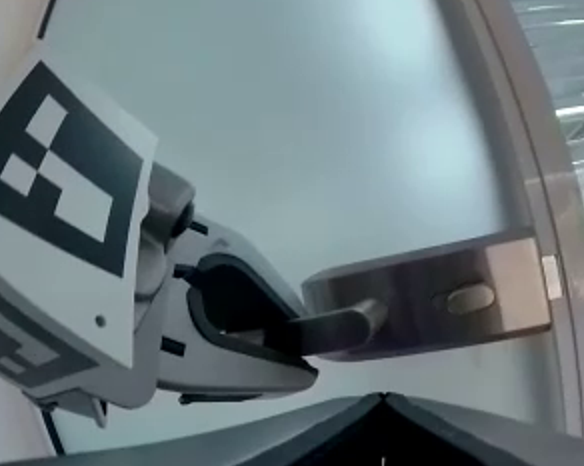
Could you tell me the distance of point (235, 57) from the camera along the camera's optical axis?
37.6 centimetres

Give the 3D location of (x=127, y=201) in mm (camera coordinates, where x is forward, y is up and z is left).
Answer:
(107, 11, 58)

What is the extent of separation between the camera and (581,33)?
0.185m

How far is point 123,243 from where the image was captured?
9.9 cm

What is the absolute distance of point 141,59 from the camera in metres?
0.453

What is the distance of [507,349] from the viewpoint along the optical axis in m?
0.225

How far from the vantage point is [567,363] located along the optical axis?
17.4cm

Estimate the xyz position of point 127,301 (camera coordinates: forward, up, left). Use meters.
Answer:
(0.092, -0.020, 0.051)

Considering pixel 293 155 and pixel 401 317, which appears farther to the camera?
pixel 293 155

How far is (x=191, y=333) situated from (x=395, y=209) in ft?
0.694

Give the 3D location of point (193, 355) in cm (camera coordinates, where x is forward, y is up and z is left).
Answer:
(13.6, -5.4, 4.7)

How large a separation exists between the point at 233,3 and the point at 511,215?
1.513ft

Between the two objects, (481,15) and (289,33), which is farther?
(289,33)

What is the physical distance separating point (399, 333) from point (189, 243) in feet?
0.463

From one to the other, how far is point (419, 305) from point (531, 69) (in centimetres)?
24.2

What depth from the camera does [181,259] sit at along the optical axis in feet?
0.521

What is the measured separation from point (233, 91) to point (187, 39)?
0.144 meters

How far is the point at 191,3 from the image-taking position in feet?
1.402

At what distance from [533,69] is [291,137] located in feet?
0.843

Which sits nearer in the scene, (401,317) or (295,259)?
(401,317)

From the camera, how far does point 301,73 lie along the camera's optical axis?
336 mm
